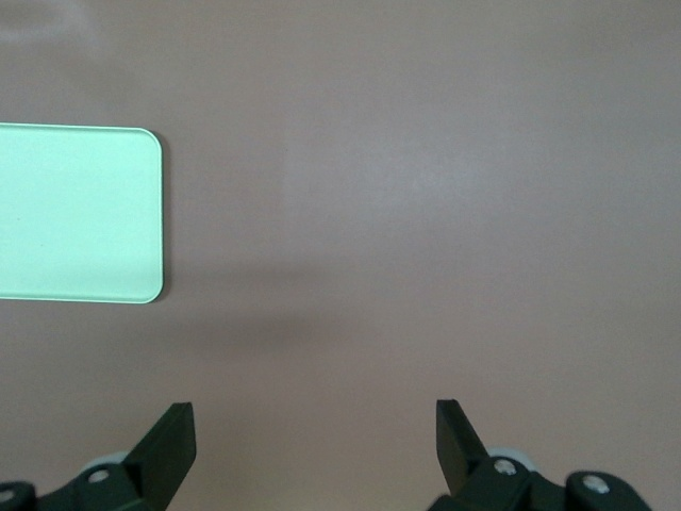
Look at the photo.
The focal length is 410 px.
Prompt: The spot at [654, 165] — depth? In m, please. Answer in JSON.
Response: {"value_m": 0.611}

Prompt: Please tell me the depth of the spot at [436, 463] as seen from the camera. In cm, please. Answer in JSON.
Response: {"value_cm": 66.9}

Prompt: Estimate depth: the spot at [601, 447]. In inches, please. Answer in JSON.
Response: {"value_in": 26.1}

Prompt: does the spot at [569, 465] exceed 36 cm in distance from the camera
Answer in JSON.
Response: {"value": true}

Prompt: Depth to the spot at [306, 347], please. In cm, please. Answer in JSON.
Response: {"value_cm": 65.0}

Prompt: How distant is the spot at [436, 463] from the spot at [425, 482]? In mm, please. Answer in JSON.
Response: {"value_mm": 39}

